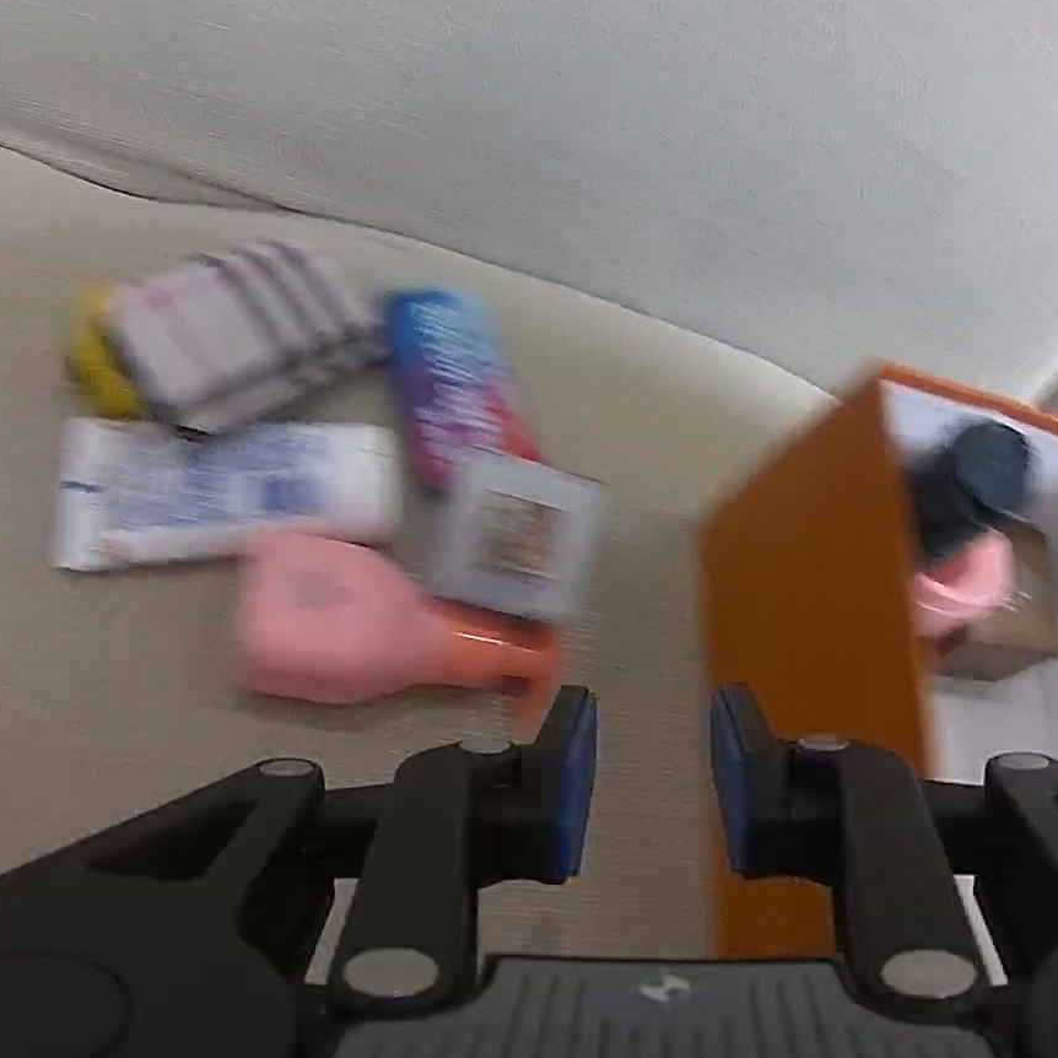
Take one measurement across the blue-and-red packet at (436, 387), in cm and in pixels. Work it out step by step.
Real size: about 4.4 cm
Edges: (394, 401), (506, 366)
Apparent size = sqrt((506 - 394)^2 + (401 - 366)^2) = 117 px
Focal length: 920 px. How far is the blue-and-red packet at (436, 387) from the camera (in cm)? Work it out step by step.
Distance = focal length * real size / apparent size = 920 * 4.4 / 117 = 34.6 cm
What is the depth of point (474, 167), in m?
0.37
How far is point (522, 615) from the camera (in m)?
0.27
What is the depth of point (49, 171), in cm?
30.9
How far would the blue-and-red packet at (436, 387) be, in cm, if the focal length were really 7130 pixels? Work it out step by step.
Distance = focal length * real size / apparent size = 7130 * 4.4 / 117 = 268.1 cm
